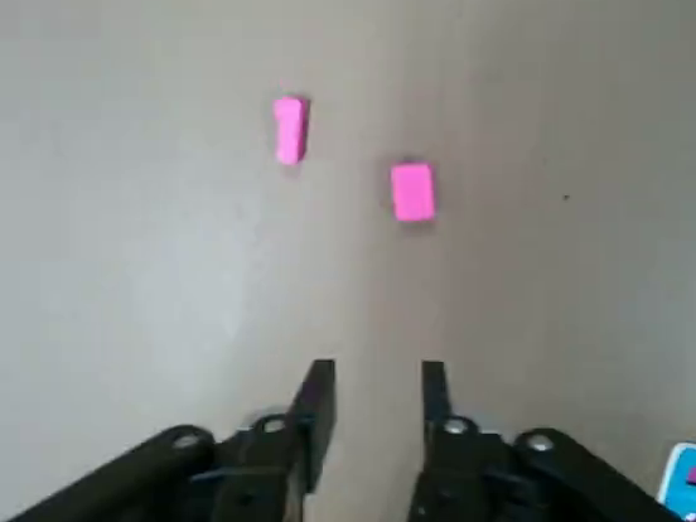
Could a parallel gripper set to 0.046 metres close around the tiny pink plastic block at pixel (412, 185)?
A) No
B) Yes
B
length the tiny pink plastic block at pixel (412, 185) please
A) 0.084 metres
B) 0.054 metres
C) 0.132 metres
D) 0.034 metres
D
Find the distance between the tiny pink plastic block at pixel (412, 185) and the camera.
A) 0.191 metres
B) 0.289 metres
B
